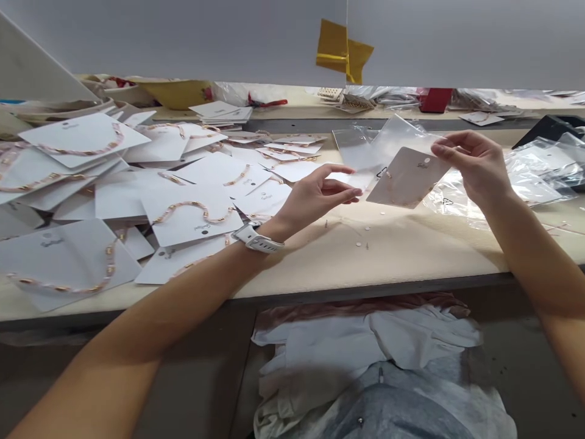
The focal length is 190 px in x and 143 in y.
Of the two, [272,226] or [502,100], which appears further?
[502,100]

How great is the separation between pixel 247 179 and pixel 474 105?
29.80 inches

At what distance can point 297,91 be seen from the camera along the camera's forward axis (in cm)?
73.8

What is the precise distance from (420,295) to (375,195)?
0.961ft

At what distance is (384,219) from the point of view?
10.79 inches

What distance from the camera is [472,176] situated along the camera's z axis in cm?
16.0

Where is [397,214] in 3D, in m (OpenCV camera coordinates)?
(0.165, -0.011, 0.276)

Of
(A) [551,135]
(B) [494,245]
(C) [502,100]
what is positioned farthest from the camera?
(C) [502,100]

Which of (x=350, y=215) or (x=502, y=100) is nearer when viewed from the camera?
(x=350, y=215)

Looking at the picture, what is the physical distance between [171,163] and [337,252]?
0.310 m

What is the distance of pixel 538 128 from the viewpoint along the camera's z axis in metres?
0.255

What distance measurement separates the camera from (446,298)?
30.7 cm

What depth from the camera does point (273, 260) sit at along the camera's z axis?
0.898ft

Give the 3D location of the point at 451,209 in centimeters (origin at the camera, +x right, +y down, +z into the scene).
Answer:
(25.6, -2.2, 25.2)

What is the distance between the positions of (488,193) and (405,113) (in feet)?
1.909

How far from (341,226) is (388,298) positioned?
24.2 cm

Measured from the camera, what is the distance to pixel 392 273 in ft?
0.703

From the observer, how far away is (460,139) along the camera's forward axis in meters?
0.168

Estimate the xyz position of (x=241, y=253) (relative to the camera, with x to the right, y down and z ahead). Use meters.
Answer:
(-0.047, 0.046, 0.228)

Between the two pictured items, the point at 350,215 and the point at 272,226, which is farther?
the point at 350,215

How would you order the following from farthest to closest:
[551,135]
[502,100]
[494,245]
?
1. [502,100]
2. [551,135]
3. [494,245]

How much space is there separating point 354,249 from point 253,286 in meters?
0.134

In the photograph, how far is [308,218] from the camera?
0.742 feet
